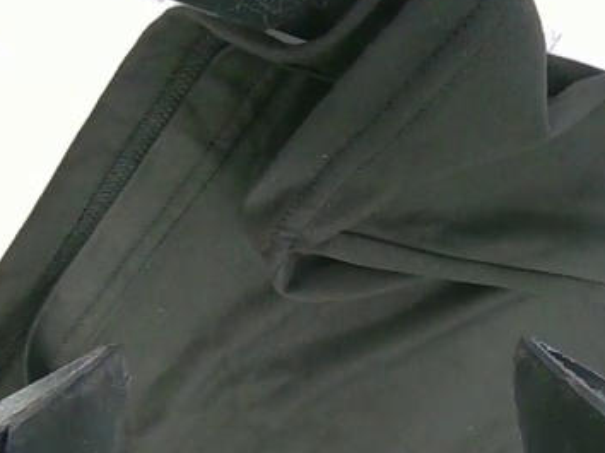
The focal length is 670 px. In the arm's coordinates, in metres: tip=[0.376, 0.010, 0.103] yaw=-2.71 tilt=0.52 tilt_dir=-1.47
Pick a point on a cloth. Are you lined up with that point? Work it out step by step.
Cloth: at (332, 276)
Where the gripper would land: (284, 268)
Error right in the image ≈ 0.017 m
Error up in the image ≈ -0.009 m
Image right, in the arm's axes = (cos(yaw), sin(yaw)) = (cos(-2.71), sin(-2.71)) = (-0.908, -0.418)
Image up, in the arm's axes = (-sin(yaw), cos(yaw)) = (0.418, -0.908)
Move = error right * image right + error up * image up = 0.017 * (-0.908, -0.418) + (-0.009) * (0.418, -0.908) = (-0.019, 0.001) m
Goal = tip + move = (0.376, 0.010) + (-0.019, 0.001) = (0.357, 0.011) m
Length of the move = sqrt((-0.019)^2 + 0.001^2) = 0.019 m
Lined up (within 0.02 m)? 0.019 < 0.02, so yes
